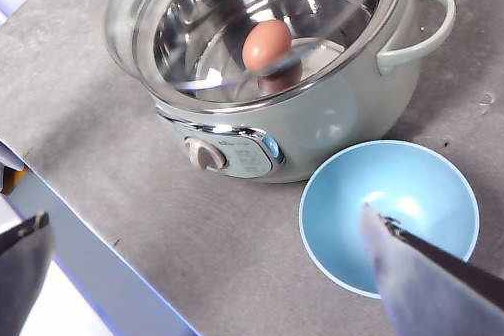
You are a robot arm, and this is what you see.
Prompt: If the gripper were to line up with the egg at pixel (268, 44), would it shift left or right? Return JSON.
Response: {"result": "right"}

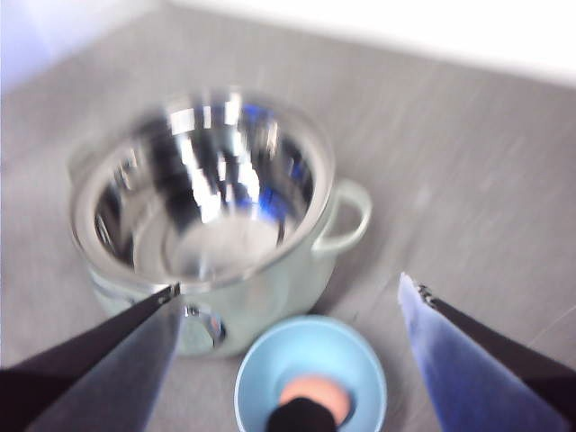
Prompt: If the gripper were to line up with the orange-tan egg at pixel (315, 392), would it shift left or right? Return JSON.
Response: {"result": "right"}

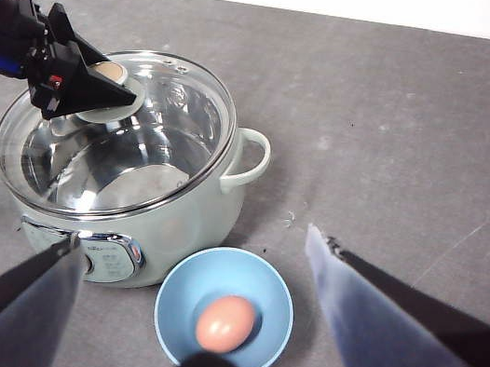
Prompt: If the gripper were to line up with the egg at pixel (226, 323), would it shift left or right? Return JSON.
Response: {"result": "right"}

